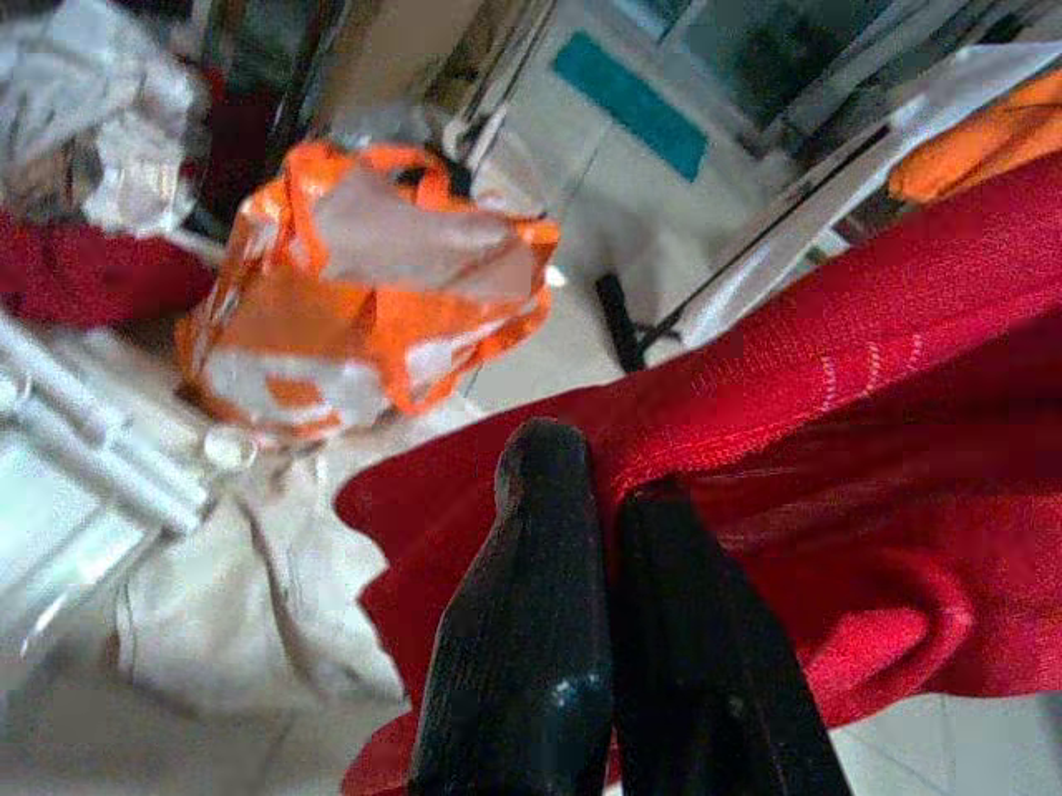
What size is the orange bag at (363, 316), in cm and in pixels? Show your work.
Actual span ≈ 35.4 cm
Edges: (299, 436), (445, 165)
Apparent span = √((445 − 299)² + (436 − 165)²) = 308 px
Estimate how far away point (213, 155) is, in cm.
85.4
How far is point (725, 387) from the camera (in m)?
0.086
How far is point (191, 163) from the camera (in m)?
0.860
